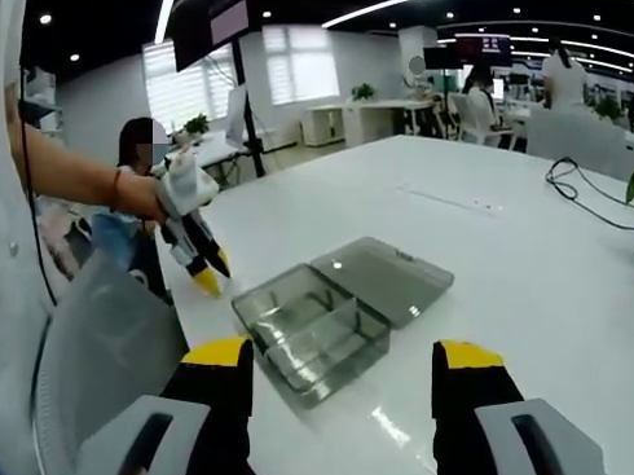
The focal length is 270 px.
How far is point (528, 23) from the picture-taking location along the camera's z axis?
2927mm

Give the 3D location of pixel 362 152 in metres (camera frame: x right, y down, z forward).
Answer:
(0.182, -0.344, 1.056)

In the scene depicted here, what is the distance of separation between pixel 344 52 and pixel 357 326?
6.400 m

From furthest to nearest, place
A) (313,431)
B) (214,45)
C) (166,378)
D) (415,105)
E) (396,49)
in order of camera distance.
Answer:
(396,49) → (415,105) → (214,45) → (166,378) → (313,431)

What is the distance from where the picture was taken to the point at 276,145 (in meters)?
5.075

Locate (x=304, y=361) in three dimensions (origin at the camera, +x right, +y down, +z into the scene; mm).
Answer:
(-16, 137, 280)

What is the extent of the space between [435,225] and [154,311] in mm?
497

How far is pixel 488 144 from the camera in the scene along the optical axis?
176.9 centimetres

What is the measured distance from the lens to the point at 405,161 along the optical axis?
0.873 m

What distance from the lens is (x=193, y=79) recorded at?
409.4cm

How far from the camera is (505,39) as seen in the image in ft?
5.207

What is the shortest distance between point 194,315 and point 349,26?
21.631 ft

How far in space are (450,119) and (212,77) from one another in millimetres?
4236

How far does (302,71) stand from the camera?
16.014 ft

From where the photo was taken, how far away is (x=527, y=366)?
19.8 centimetres

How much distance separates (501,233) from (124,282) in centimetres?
61.3

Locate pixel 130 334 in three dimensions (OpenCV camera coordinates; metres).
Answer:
(-0.231, 0.121, 0.263)

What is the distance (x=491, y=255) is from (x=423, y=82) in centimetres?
416.1

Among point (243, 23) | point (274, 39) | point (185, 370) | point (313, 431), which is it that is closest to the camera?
point (185, 370)

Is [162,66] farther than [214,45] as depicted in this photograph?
Yes

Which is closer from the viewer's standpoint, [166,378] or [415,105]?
[166,378]

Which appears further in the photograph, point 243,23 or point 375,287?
point 243,23

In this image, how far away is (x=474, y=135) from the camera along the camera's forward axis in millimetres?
1839
